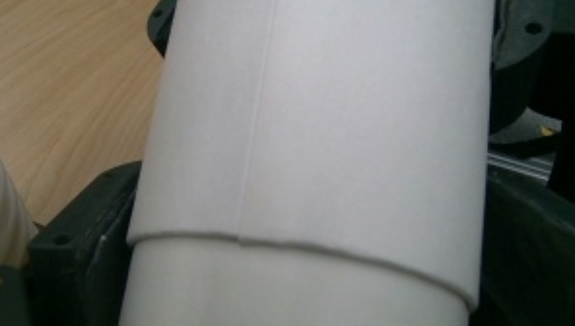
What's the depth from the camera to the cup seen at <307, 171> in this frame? 5.9 cm
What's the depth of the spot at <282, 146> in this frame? 6.0 cm
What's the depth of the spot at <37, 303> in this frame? 6.5 cm
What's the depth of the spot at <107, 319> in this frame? 7.1 cm
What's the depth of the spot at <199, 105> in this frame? 6.7 cm
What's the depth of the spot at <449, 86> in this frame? 6.8 cm
